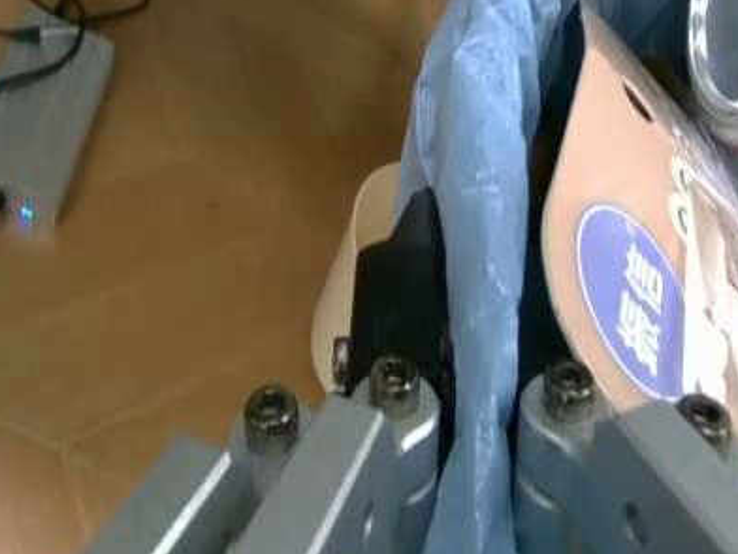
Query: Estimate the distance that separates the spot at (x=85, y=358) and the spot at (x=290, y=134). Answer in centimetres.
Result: 45.9 centimetres.
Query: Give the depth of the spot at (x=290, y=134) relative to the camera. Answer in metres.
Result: 1.113 metres.
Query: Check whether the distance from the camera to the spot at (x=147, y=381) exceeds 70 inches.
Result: No.
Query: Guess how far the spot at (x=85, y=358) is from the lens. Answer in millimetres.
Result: 832 millimetres.
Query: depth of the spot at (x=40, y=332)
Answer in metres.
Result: 0.821 metres.
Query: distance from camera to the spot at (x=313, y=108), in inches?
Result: 45.7 inches.
